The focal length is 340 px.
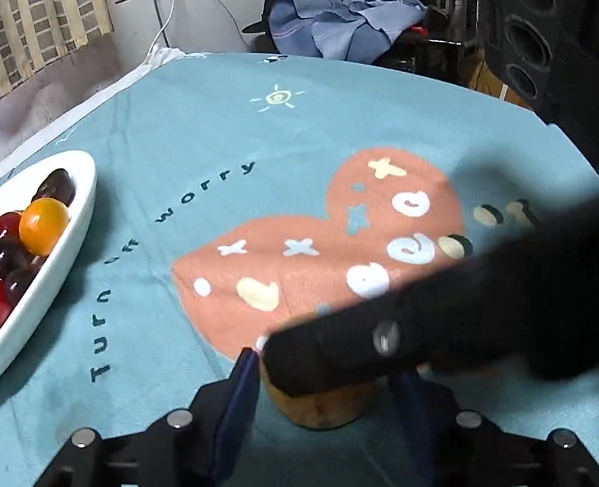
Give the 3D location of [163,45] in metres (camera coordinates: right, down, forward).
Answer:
(-0.466, -0.674, 0.935)

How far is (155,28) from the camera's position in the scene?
882mm

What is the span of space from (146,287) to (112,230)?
0.070 metres

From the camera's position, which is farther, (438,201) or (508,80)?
(438,201)

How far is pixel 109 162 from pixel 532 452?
0.344 m

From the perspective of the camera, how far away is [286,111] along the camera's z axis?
254 mm

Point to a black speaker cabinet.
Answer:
(570, 30)

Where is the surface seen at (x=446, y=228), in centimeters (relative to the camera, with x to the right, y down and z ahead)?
(7.0, -0.8, 15.2)

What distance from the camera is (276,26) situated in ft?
2.974

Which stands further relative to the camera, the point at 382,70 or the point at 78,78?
the point at 78,78

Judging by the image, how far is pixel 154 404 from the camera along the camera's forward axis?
117mm

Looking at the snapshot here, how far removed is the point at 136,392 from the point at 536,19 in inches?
7.89

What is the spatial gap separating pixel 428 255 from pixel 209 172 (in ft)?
0.502

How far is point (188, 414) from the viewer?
74 mm

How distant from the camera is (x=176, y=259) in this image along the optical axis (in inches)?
6.62

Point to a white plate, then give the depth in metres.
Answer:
(49, 299), 0.145 metres

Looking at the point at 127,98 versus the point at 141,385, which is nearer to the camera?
the point at 141,385

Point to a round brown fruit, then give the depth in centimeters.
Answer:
[323,409], 9.9 centimeters

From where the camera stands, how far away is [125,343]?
14.1 centimetres

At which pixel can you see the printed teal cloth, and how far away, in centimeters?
(213, 101), 30.0 centimeters

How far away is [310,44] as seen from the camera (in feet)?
2.914
